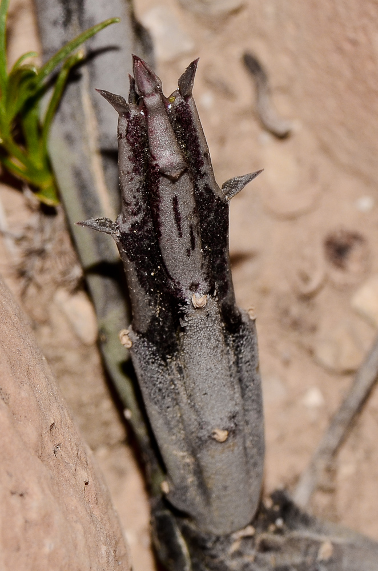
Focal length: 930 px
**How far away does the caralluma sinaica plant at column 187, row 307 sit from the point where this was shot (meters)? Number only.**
0.108

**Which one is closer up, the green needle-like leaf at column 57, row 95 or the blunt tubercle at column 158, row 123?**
blunt tubercle

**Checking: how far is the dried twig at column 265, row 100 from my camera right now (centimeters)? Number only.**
16.2

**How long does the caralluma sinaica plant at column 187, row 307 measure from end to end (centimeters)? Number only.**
5.6

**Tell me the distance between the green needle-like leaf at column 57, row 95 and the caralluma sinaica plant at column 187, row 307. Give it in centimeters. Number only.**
3.8

